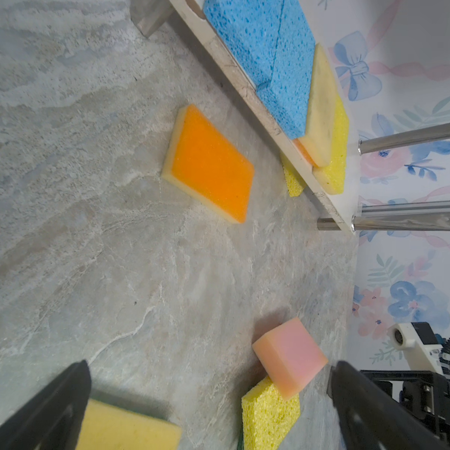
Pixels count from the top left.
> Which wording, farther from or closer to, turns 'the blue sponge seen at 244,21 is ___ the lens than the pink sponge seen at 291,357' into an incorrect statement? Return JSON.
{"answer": "farther from"}
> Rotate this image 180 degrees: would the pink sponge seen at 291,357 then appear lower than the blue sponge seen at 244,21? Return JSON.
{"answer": "no"}
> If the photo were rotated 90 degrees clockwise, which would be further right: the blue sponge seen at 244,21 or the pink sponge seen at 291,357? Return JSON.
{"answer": "the blue sponge"}
